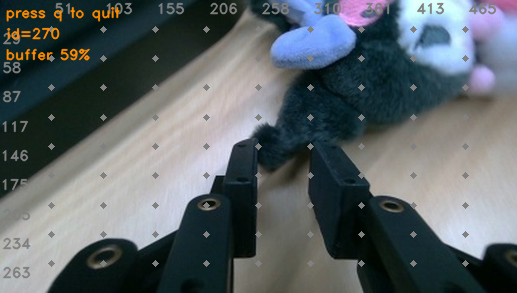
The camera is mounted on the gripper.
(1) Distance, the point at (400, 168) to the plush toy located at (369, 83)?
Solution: 0.046m.
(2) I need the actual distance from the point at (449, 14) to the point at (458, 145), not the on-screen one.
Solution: 0.057m.
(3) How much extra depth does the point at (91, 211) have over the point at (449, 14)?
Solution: 0.022m.
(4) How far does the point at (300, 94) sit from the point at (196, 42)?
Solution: 0.073m.
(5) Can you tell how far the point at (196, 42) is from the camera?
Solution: 0.143m.
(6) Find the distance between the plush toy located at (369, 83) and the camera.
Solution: 0.090m.
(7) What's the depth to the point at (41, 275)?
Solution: 0.102m.
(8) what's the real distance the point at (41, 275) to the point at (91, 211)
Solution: 0.027m.
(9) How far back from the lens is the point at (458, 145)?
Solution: 0.119m.
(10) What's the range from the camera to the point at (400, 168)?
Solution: 0.115m.
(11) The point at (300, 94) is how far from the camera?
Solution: 0.101m.
